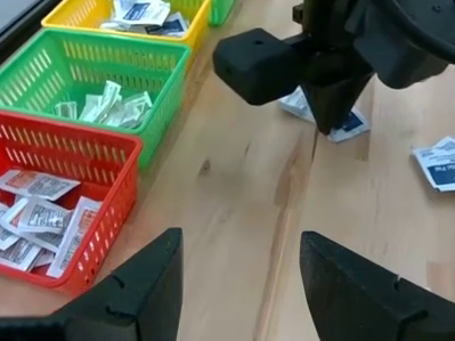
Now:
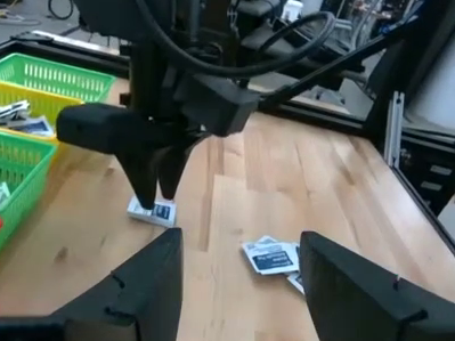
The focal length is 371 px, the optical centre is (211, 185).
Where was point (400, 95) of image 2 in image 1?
out of view
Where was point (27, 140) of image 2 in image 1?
[161, 44]
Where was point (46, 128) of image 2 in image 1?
[181, 28]
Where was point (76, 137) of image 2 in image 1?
moved
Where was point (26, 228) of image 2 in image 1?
[171, 139]
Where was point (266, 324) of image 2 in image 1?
[442, 253]
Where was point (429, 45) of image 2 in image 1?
out of view
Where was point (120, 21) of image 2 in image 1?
moved
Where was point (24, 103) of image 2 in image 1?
out of view
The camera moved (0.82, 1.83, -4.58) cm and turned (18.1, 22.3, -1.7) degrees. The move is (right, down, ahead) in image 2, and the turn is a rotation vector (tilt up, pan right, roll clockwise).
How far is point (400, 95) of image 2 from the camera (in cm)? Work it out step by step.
Match in image 1: out of view, so can't triangulate
Depth by eye ≈ 75.5 cm
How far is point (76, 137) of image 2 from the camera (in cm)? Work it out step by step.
Match in image 1: it moved, so can't triangulate
Depth by eye ≈ 27.5 cm
